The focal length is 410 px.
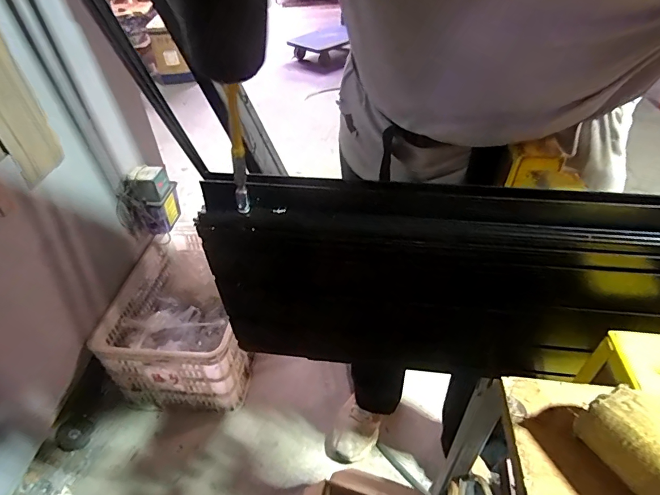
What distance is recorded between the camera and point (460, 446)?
0.616 metres

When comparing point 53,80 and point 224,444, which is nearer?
point 53,80

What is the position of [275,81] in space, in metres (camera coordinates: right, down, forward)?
(-0.226, -0.688, 1.676)

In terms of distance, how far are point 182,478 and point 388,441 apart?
54.8 cm

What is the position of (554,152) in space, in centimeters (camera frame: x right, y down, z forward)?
(21.5, -9.1, 39.5)

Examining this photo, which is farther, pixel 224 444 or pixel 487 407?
pixel 224 444

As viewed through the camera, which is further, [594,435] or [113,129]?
[113,129]

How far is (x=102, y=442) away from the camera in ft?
3.660

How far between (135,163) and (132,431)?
780 mm

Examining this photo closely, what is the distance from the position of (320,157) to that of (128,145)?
926mm

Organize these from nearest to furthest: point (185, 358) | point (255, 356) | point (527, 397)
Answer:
point (527, 397)
point (185, 358)
point (255, 356)

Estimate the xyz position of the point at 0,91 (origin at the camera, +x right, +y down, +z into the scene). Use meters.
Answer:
(-0.638, -0.302, 0.768)

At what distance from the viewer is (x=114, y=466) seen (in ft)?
3.513

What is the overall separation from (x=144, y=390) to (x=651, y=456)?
3.990 feet

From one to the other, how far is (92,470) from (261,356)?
1.744 ft

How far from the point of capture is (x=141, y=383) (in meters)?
1.111

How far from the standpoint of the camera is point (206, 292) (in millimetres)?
1386

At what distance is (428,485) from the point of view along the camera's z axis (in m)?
1.018

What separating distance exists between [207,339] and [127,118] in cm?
70.0

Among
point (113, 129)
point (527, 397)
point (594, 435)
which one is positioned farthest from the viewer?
point (113, 129)

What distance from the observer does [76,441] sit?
1.111m

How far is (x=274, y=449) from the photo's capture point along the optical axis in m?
1.089

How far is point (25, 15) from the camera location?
0.824 meters
